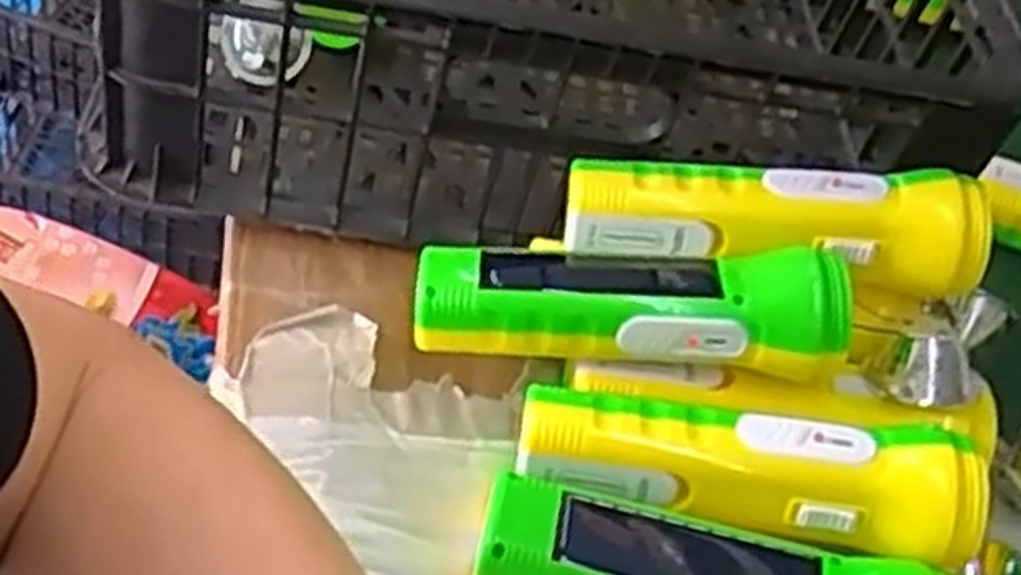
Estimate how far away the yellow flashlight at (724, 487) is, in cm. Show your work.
Edge pixels: (519, 421), (989, 508)
True size ~ 17.6 cm
Size in pixels = sqrt((989 - 519)**2 + (508 - 421)**2) = 478 px
Focal length ~ 1200 px
Distance from the camera = focal length * true size / size in pixels = 1200 * 17.6 / 478 = 44.2 cm
